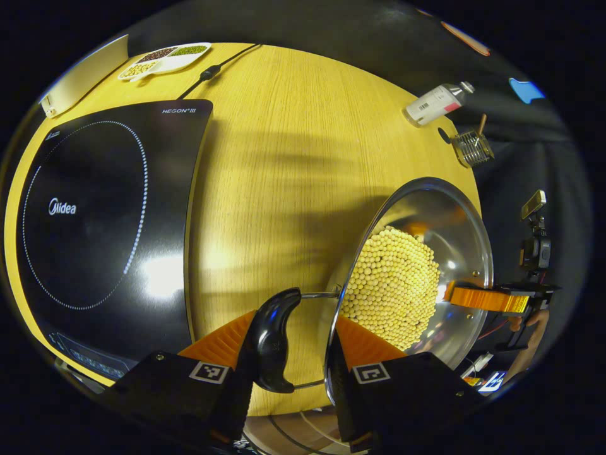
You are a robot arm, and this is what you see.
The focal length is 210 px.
Operator: I want to know how far the surface at [153, 247] is from the camera. I need it in mm.
Robot: 105 millimeters
Operator: Is the surface at [194, 123] further away from the camera than the surface at [358, 113]? (Y/N)
Robot: N
Operator: Distance, the surface at [358, 113] to the surface at [326, 123] in mm?
Robot: 67 millimeters
Operator: From this vantage point, how far off is the surface at [266, 292] in mm?
Robot: 162 millimeters
Operator: camera to the surface at [355, 121] distance pls
I need it in mm.
Robot: 224 millimeters
Operator: What's the distance from my viewpoint to the surface at [410, 162] in mm?
Robot: 247 millimeters
Operator: Give the depth of the surface at [326, 123] relative to the camera. I need it in mm.
Robot: 208 millimeters
Operator: How far apart, point to point, are the surface at [153, 247] and the surface at [266, 292] in mm?
Robot: 100 millimeters
